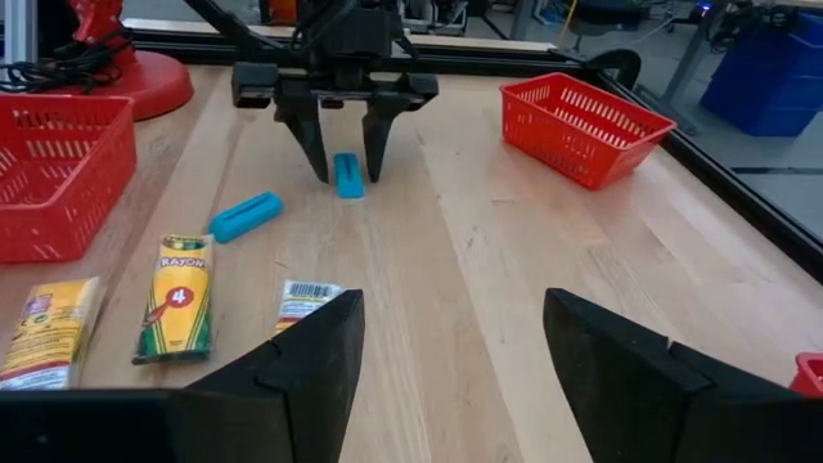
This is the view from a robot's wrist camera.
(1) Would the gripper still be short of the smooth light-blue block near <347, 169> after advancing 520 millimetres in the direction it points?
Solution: no
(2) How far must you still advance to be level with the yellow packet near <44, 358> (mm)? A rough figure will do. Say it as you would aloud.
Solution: seventy-seven millimetres
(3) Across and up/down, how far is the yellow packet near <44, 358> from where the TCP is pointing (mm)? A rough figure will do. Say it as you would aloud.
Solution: one hundred ninety-eight millimetres left and seventy-six millimetres down
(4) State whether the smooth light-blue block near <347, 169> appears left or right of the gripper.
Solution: left
